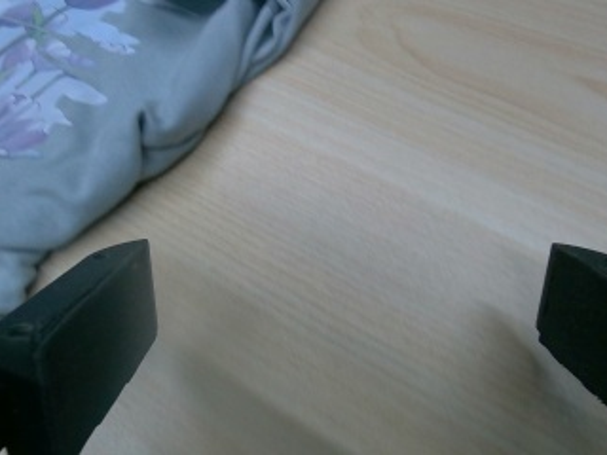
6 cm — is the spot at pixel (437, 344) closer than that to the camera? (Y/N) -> N
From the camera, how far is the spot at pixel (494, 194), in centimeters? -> approximately 12.1 cm
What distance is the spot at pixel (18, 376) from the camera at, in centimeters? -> approximately 5.4 cm
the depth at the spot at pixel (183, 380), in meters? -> approximately 0.104 m
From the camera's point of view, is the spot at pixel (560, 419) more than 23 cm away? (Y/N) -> N
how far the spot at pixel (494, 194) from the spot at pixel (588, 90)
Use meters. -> approximately 0.056 m
